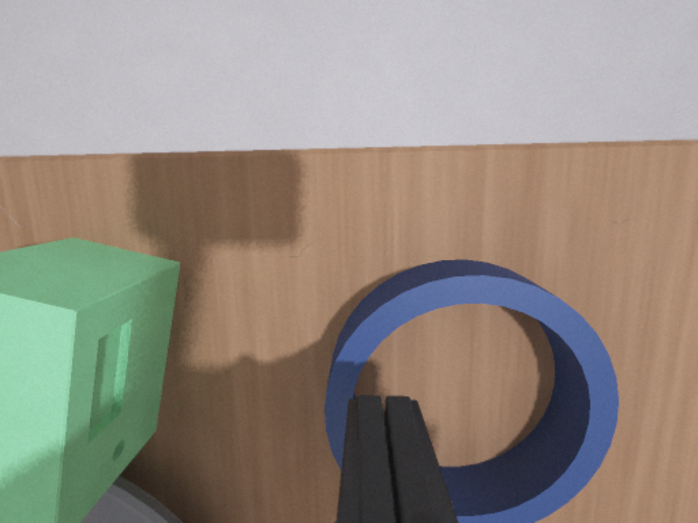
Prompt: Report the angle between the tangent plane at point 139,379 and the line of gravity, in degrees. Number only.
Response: 0

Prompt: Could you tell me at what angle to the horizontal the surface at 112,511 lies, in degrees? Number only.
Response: 0

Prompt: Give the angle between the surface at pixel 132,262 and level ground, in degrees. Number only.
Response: 90

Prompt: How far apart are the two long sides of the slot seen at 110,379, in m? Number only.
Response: 0.016

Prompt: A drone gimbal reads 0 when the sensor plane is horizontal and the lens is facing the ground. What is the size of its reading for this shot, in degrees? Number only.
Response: 12

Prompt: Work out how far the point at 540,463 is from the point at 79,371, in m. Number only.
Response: 0.149

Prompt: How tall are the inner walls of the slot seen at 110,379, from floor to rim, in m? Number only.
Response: 0.003

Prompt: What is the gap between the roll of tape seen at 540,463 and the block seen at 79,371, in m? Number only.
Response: 0.062

